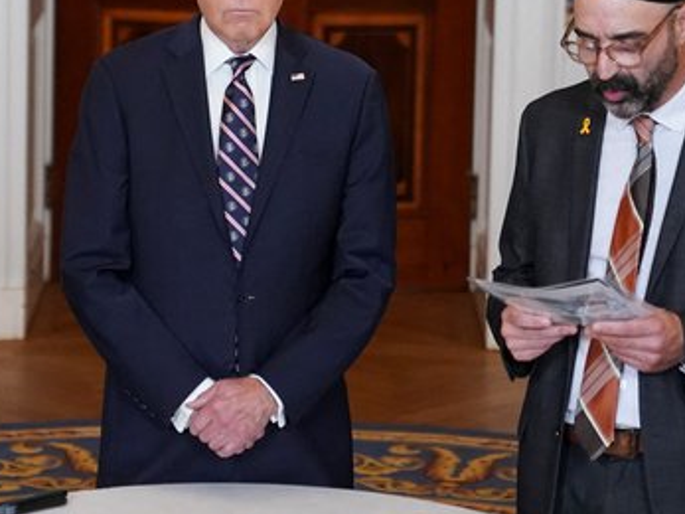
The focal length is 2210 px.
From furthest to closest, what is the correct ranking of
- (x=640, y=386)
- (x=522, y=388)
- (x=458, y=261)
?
1. (x=458, y=261)
2. (x=522, y=388)
3. (x=640, y=386)

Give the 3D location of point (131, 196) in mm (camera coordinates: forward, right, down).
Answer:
(3528, -339, -97)

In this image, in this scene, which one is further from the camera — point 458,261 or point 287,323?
point 458,261

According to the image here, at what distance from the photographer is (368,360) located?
23.7 ft

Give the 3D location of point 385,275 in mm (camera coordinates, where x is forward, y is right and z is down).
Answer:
(3555, 70, 30)

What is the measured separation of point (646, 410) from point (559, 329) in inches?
6.7

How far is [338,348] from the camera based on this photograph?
346 centimetres

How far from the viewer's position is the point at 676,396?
3.20 m

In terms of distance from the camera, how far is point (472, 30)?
8158 millimetres

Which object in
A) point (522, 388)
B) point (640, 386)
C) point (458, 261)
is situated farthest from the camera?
point (458, 261)

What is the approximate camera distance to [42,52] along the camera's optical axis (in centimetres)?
784

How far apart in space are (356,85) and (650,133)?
1.80ft

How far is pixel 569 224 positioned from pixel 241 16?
1.97 ft

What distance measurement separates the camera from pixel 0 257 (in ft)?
24.2

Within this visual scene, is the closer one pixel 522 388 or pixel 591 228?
pixel 591 228

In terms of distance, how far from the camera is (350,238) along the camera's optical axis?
3.56 metres

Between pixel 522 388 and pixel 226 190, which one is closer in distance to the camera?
pixel 226 190

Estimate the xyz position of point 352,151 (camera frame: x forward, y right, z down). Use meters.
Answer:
(3.57, 0.02, -0.17)

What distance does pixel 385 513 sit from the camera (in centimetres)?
317

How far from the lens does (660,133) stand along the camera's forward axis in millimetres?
3254

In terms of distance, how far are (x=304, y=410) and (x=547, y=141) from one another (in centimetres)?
56

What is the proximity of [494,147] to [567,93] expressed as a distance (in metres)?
3.91

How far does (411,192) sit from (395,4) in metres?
0.71
